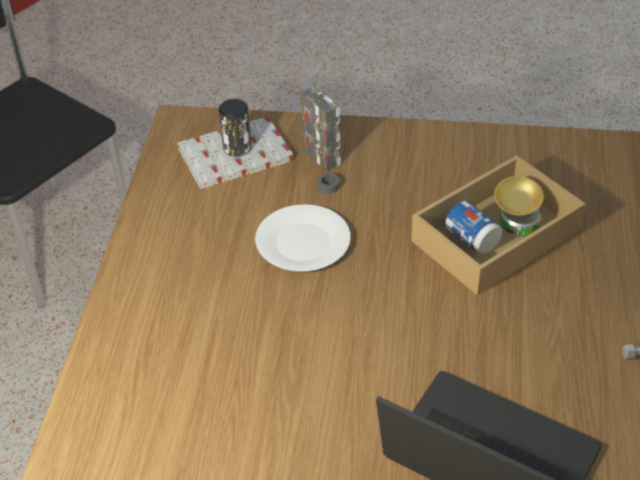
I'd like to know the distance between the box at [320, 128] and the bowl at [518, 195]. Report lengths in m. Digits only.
0.45
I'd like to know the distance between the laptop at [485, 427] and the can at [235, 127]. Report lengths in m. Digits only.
0.89
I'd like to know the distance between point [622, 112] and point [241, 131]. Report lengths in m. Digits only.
1.98
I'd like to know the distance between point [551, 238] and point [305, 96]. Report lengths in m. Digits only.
0.61
